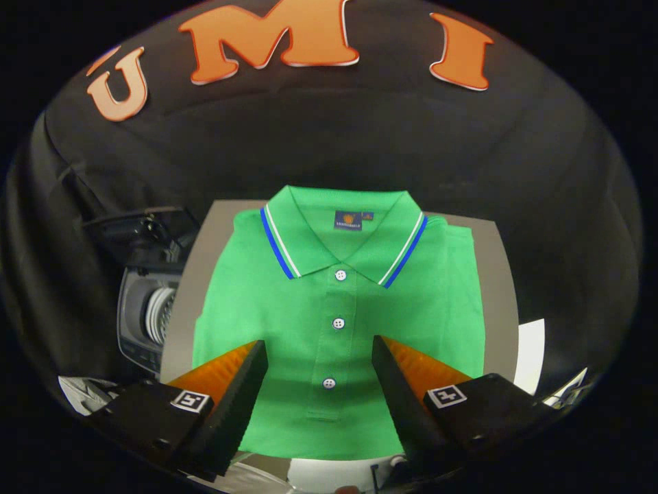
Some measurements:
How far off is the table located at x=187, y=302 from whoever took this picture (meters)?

0.213 m

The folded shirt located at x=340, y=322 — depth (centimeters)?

20.2 cm

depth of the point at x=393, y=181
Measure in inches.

28.8 in

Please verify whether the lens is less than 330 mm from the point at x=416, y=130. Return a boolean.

False

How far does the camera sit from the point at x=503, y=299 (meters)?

0.223 m

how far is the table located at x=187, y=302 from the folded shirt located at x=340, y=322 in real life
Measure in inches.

6.8 in

